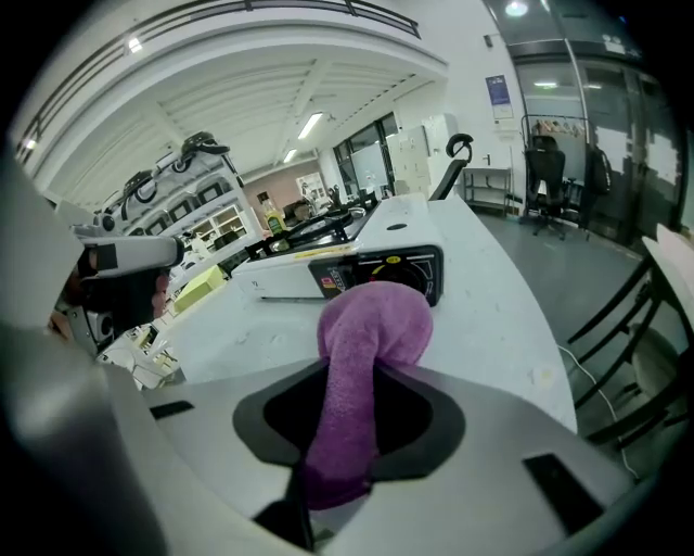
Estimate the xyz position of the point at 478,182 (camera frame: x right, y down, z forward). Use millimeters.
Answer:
(2070, -1583, 2056)

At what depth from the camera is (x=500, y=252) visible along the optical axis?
0.197m

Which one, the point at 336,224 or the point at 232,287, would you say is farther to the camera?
the point at 232,287

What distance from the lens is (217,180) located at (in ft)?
3.413

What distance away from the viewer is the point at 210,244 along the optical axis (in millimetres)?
4859

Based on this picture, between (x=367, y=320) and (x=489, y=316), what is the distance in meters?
0.130

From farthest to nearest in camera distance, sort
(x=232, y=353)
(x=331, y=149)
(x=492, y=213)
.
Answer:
1. (x=331, y=149)
2. (x=492, y=213)
3. (x=232, y=353)

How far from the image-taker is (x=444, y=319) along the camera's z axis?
14.9 centimetres

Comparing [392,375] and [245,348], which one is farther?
[245,348]

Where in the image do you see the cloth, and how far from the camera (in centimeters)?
(370,337), 9.2 centimeters

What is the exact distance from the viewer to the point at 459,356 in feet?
0.373

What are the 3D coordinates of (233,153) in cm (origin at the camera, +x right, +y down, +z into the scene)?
(-283.3, -300.5, 281.8)

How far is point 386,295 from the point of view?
0.108 metres

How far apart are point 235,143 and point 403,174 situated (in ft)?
11.887

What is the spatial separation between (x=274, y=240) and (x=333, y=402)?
0.901 feet

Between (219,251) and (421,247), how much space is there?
1953mm

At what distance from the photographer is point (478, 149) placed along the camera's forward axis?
5.783 ft

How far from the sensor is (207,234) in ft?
15.438
